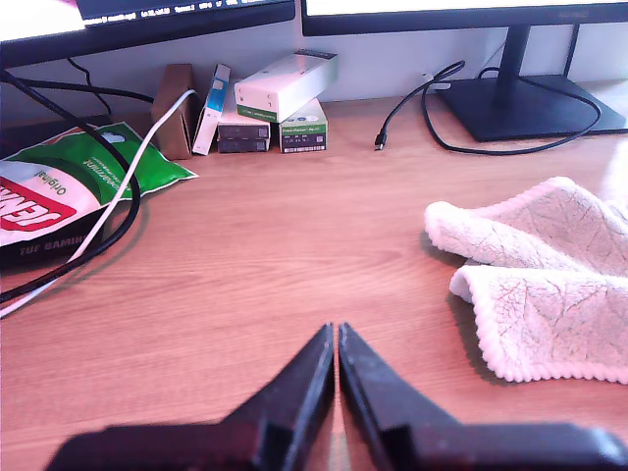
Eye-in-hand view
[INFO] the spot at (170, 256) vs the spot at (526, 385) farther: the spot at (170, 256)
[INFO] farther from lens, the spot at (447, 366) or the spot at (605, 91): the spot at (605, 91)
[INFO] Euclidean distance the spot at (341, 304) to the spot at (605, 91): 18 inches
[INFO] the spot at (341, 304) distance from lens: 11 inches
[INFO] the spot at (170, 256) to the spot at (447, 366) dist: 8 inches
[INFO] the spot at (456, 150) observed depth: 16 inches
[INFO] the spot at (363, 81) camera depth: 22 inches
